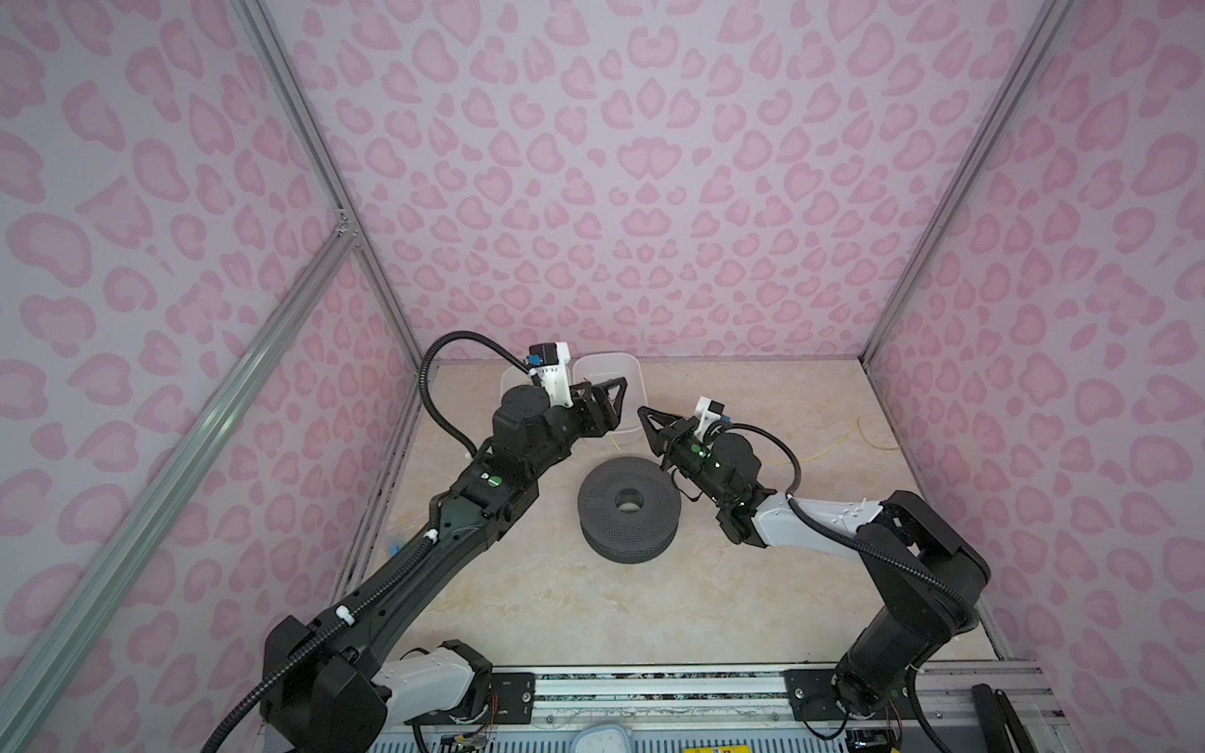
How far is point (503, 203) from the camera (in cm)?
94.5
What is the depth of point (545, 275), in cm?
107.4
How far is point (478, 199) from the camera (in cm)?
94.1
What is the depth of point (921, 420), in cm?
107.3
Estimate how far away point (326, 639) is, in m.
0.396
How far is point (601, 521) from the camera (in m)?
0.876
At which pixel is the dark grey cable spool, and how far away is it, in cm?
(637, 529), 86.3 cm
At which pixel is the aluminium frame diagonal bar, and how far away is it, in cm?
(221, 412), 62.8 cm
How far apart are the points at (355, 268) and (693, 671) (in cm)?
102.0
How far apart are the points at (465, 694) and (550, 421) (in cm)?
40.3
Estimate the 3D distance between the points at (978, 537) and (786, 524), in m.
0.563
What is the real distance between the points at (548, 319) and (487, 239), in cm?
24.2
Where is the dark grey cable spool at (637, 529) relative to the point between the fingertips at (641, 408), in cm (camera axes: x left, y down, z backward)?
0.5, 22.3, -4.5
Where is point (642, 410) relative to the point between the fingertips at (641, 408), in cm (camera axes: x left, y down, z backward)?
-0.2, 0.2, 0.6
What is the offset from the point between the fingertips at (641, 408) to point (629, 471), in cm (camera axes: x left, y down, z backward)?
1.7, 12.8, -12.6
